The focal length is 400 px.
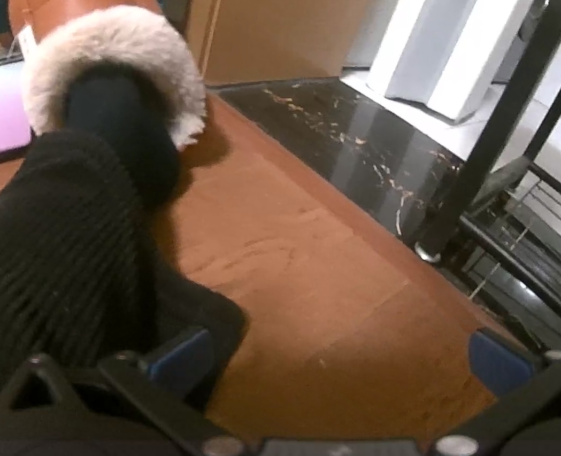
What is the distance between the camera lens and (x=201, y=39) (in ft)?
1.513

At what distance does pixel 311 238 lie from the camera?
332mm

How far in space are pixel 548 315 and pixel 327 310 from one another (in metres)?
0.243

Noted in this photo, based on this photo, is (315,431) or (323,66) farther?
(323,66)

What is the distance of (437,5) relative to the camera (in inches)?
21.39

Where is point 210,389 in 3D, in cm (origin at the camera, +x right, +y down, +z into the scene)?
(-4.2, 9.2, 21.4)

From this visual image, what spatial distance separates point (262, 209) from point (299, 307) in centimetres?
10.5

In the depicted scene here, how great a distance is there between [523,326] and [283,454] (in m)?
0.340

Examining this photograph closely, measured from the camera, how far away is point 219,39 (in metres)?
0.469

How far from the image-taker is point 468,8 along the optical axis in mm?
535

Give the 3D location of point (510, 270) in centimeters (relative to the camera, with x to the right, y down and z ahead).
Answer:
(19.0, 3.5, 29.0)

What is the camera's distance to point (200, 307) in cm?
24.1

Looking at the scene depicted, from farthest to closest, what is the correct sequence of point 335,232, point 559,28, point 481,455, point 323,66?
point 323,66 > point 335,232 > point 559,28 > point 481,455

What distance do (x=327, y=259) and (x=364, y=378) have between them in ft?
0.352

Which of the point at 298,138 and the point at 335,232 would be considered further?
the point at 298,138

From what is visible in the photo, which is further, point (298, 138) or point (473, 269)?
point (298, 138)

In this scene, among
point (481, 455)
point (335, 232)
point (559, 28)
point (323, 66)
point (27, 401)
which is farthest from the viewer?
point (323, 66)

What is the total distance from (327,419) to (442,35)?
62.4 cm

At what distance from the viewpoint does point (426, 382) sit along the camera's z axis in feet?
0.809

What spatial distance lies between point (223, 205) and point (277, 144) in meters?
0.132

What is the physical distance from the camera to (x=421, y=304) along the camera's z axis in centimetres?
30.1

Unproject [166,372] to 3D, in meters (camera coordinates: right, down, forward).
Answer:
(-0.033, 0.040, 0.103)

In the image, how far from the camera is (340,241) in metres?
0.338
